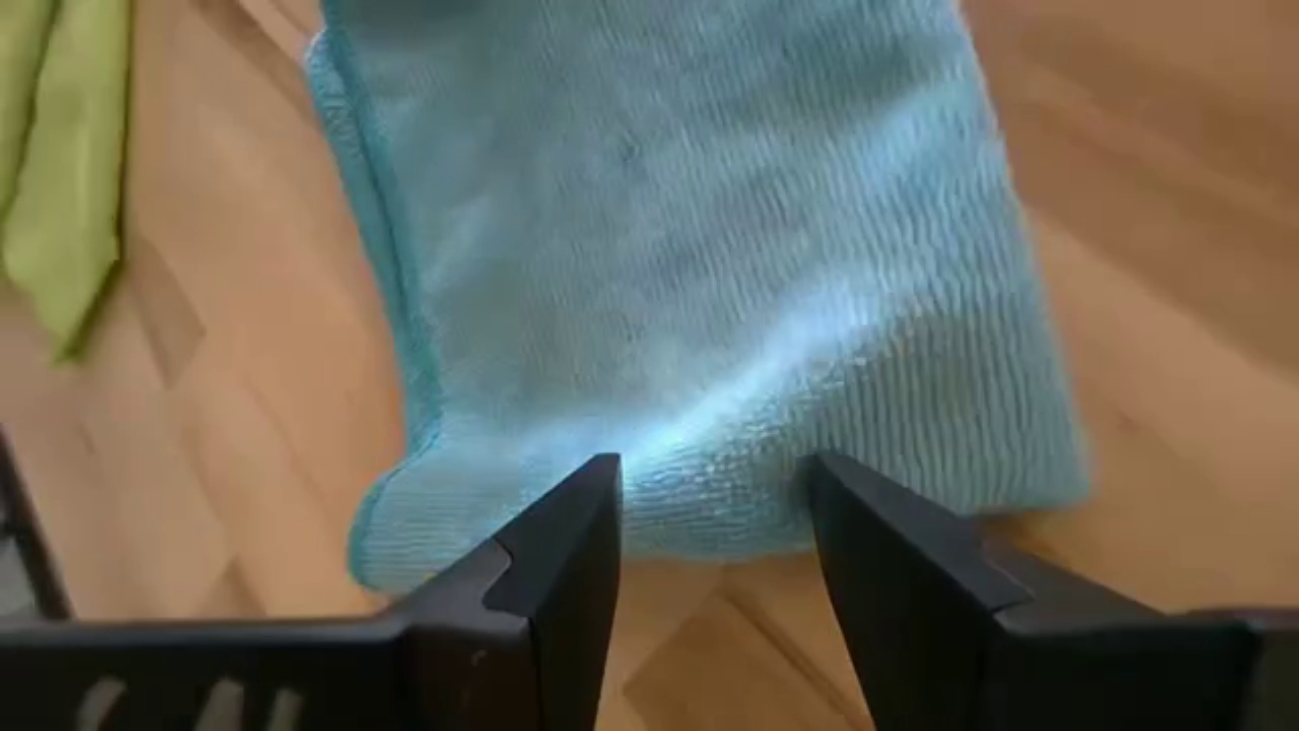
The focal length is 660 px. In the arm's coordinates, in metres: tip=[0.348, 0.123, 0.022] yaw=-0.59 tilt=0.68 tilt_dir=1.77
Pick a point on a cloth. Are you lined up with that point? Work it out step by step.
Cloth: at (687, 214)
Where the gripper would land if lowered straight down: (742, 476)
Gap right in the picture ≈ -0.018 m
Gap up in the picture ≈ 0.055 m
Picture right, in the arm's axes = (cos(yaw), sin(yaw)) = (cos(-0.59), sin(-0.59)) = (0.831, -0.556)
Picture up, in the arm's axes = (-sin(yaw), cos(yaw)) = (0.556, 0.831)
Move = gap right × picture right + gap up × picture up = -0.018 × (0.831, -0.556) + 0.055 × (0.556, 0.831) = (0.016, 0.056) m
New position = tip + move = (0.348, 0.123) + (0.016, 0.056) = (0.364, 0.179) m
Length of the move = √(0.016² + 0.056²) = 0.058 m
Lined up (within 0.02 m)? 0.058 ≥ 0.02, so no
